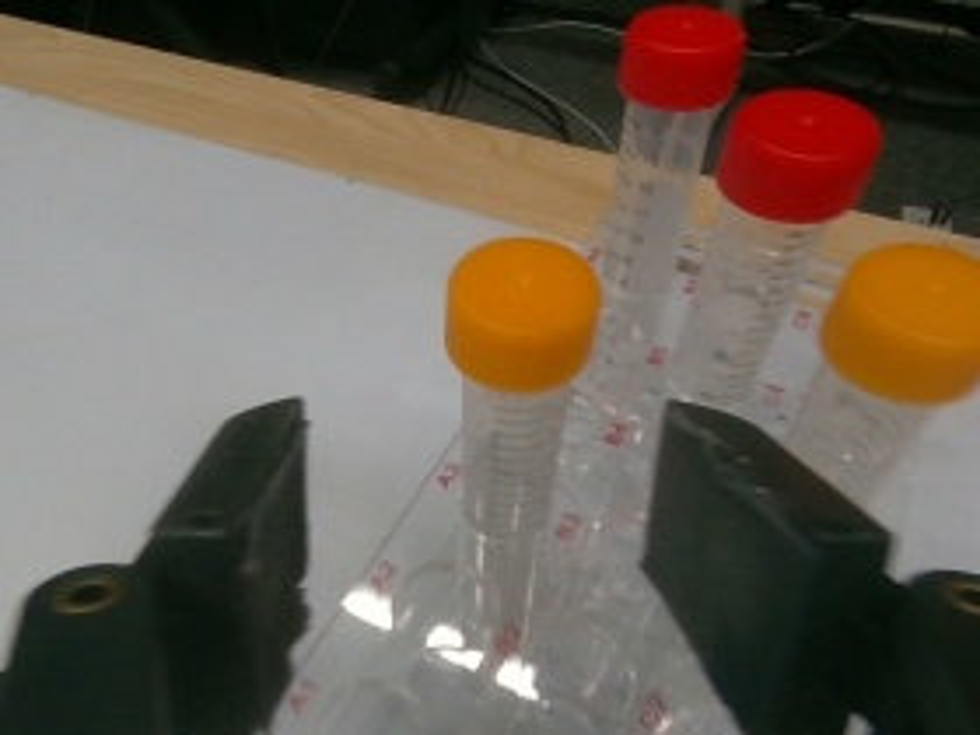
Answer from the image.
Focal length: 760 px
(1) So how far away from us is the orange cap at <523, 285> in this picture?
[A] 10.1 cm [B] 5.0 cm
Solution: A
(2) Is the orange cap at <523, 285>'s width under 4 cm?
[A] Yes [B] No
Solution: A
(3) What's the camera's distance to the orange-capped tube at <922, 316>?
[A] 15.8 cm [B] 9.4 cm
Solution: B
